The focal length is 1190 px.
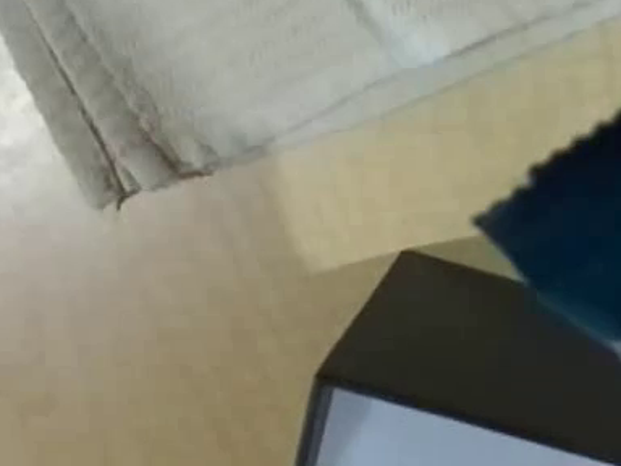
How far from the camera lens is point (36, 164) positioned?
377mm

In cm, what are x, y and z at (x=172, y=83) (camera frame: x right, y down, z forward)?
(-3.7, -4.2, 35.4)

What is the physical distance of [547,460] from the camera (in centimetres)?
24.5

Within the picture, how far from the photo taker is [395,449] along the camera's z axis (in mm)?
362

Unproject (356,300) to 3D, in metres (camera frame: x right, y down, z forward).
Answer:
(0.014, 0.020, 0.363)

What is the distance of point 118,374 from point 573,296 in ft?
0.920

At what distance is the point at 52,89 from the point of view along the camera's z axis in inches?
14.28

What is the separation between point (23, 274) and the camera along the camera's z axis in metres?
0.387

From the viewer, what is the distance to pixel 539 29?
326 millimetres

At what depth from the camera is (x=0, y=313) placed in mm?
392

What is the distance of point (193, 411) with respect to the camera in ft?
1.264

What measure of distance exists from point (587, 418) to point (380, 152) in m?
0.118

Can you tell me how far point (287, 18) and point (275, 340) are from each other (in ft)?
0.320

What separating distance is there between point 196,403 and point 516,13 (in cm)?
15.8

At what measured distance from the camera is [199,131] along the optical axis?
1.169ft

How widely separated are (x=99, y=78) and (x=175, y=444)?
0.116 m

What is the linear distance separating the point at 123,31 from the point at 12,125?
48 millimetres

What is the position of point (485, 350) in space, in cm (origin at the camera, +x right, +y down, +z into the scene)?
(4.3, 2.9, 28.9)
